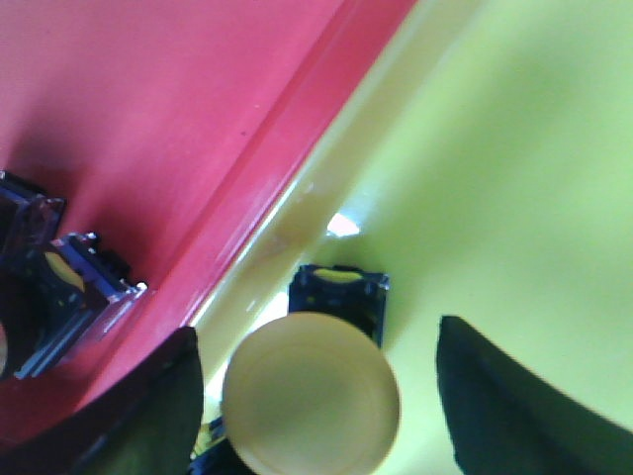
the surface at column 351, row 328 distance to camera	10.1cm.
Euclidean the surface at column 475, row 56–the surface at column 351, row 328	10.6cm.
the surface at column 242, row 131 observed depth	17.1cm.
